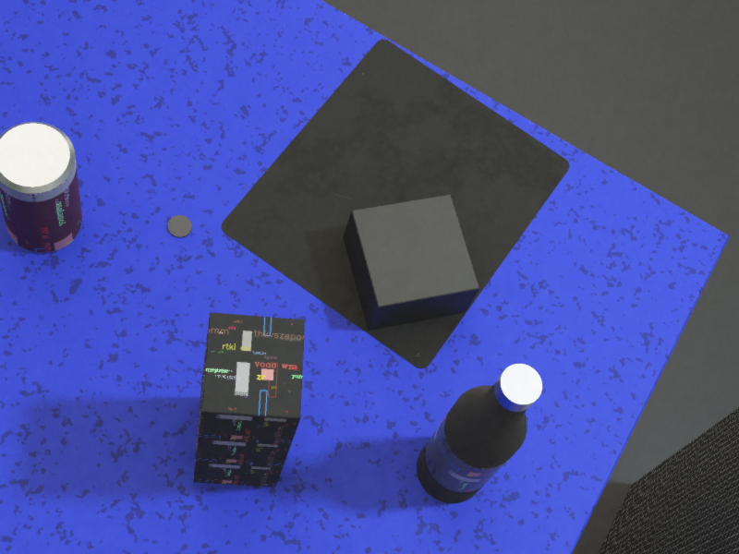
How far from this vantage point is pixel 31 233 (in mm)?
1068

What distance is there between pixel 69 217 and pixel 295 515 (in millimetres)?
316

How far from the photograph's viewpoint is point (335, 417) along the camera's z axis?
3.578 feet

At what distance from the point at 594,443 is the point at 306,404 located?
25.9 cm

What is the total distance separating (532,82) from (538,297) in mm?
994

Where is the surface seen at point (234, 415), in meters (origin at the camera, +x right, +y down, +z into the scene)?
(-0.094, 0.097, 0.878)

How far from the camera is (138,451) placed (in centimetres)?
105.2

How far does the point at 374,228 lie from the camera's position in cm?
110.5

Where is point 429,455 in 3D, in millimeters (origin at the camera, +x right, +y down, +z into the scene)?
(49, 147, 1034)

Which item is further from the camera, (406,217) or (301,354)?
(406,217)

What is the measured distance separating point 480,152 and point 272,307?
263 mm

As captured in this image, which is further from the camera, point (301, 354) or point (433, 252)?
point (433, 252)

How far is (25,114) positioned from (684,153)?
1250 mm

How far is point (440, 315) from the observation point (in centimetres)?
113.8

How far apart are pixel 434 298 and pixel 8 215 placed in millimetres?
367

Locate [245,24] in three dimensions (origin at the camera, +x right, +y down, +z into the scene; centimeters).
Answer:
(-12.2, -24.8, 123.7)

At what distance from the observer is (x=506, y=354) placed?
1140mm

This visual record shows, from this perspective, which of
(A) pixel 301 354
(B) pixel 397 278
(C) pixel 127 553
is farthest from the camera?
(B) pixel 397 278

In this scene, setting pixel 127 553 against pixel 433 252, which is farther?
pixel 433 252

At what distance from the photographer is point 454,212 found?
3.685 ft

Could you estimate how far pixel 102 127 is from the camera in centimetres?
116.7

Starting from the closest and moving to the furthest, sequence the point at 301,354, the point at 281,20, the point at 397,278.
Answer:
1. the point at 301,354
2. the point at 397,278
3. the point at 281,20

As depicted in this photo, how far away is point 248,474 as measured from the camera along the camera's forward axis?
40.16 inches
